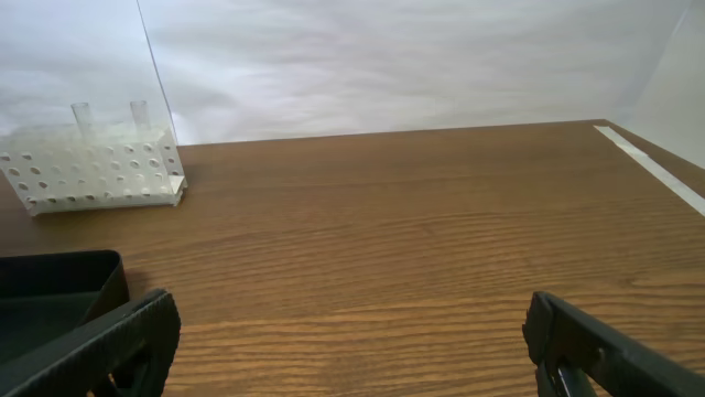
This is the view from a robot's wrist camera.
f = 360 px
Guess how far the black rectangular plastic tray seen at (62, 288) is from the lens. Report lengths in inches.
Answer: 12.8 inches
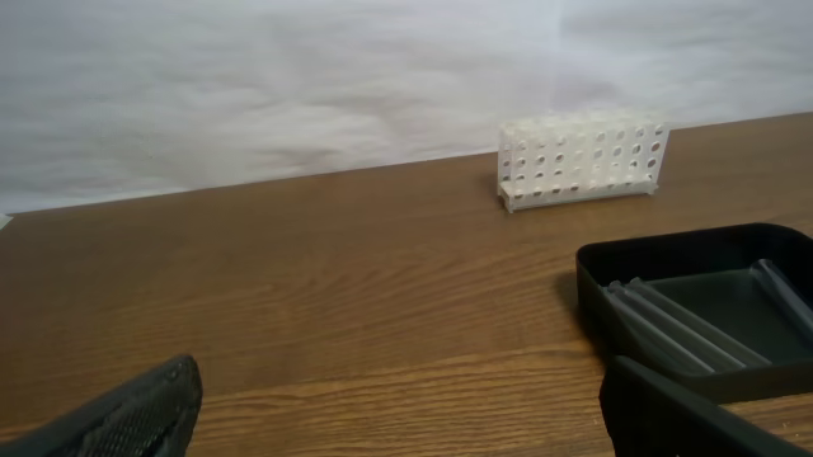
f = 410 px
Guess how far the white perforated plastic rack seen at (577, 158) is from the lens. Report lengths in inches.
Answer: 17.8 inches
